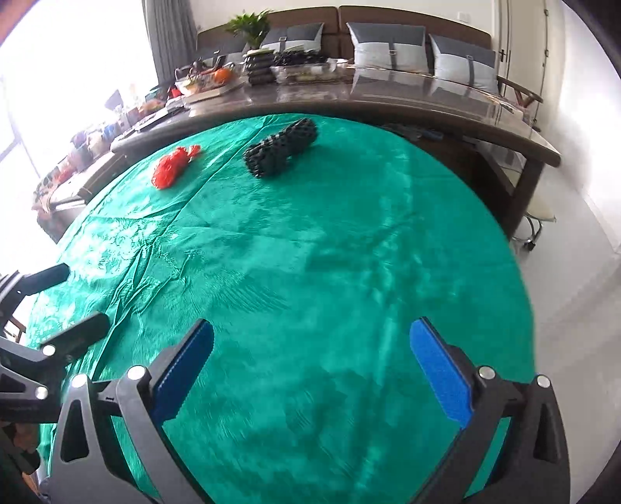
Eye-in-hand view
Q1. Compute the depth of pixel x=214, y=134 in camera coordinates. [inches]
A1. ~15.9 in

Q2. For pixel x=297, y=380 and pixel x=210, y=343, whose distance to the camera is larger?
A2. Pixel x=297, y=380

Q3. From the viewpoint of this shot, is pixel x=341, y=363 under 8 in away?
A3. Yes

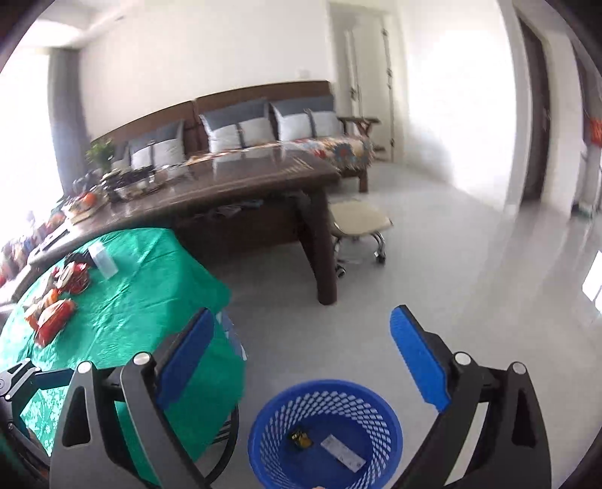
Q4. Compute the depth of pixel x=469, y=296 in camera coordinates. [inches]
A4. ~30.3 in

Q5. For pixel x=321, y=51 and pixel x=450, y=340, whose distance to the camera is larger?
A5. Pixel x=321, y=51

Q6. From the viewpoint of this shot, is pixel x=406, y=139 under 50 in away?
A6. No

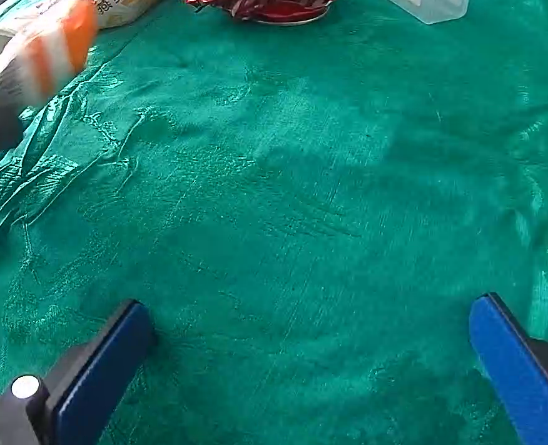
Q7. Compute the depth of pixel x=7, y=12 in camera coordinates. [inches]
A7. ~11.6 in

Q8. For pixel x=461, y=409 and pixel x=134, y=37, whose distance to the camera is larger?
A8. Pixel x=134, y=37

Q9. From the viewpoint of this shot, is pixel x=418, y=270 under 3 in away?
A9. No

